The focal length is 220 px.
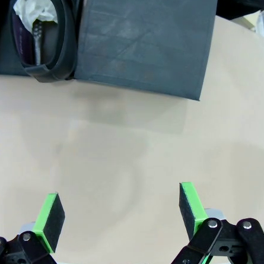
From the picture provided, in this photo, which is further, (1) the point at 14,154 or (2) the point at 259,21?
(2) the point at 259,21

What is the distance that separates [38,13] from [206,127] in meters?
0.368

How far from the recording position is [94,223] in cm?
40.6

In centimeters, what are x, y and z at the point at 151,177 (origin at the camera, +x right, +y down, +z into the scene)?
(3.8, 9.0, 41.7)

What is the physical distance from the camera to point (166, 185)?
1.389 ft

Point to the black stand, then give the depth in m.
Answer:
(146, 40), 0.319 m

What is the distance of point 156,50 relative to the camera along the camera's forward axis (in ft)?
1.069

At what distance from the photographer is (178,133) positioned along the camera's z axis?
0.420 metres

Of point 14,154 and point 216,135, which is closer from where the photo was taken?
point 14,154

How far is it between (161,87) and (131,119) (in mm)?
91

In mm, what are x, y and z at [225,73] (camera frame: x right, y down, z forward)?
(203, -125, 428)

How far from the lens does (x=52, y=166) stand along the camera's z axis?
0.386m

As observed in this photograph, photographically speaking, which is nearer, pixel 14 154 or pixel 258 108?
pixel 14 154

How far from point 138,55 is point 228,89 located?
0.227m

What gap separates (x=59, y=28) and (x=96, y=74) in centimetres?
11.1

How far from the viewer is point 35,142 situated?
1.241 feet

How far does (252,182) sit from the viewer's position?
0.458 meters

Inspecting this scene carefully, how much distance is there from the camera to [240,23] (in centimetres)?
120.1
